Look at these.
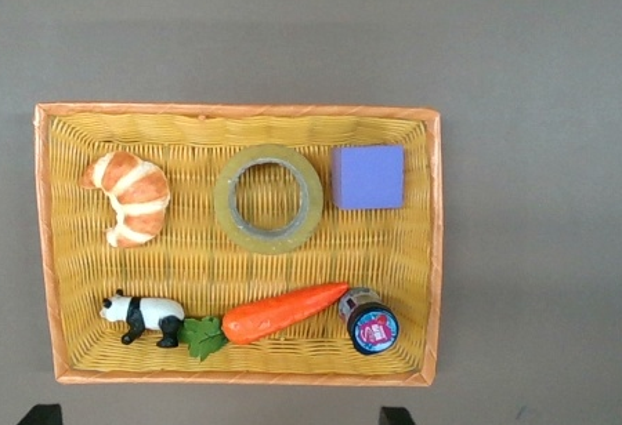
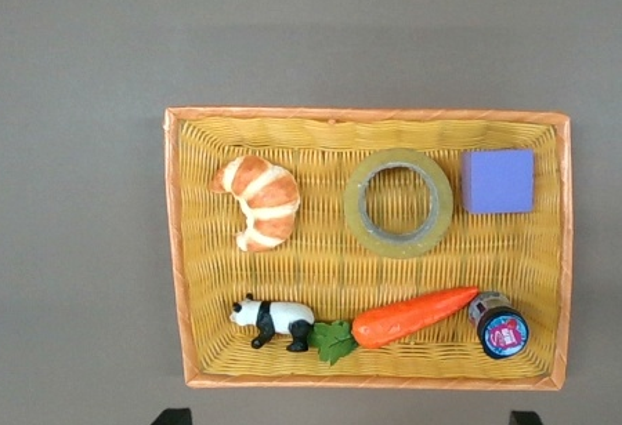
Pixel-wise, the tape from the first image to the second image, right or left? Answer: Right
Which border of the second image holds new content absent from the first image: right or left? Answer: Left
